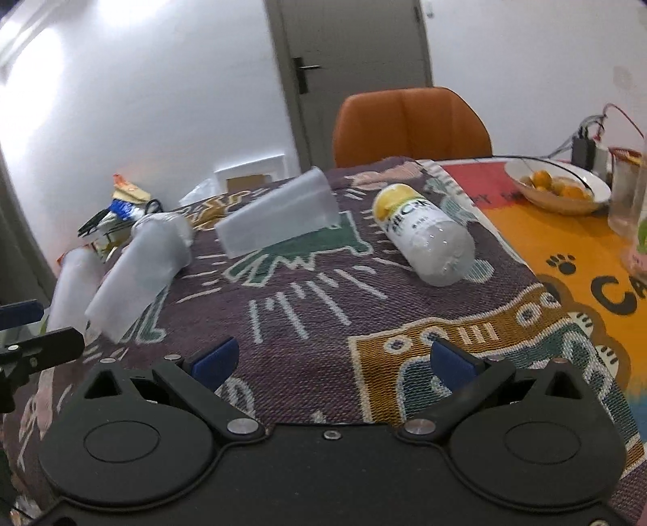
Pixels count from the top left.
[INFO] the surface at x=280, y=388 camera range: 22 cm
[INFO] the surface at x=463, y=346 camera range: 21 cm
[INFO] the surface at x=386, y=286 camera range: 28 cm
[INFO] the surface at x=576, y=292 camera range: 24 cm
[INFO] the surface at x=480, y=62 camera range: 95 cm
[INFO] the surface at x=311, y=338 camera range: 25 cm
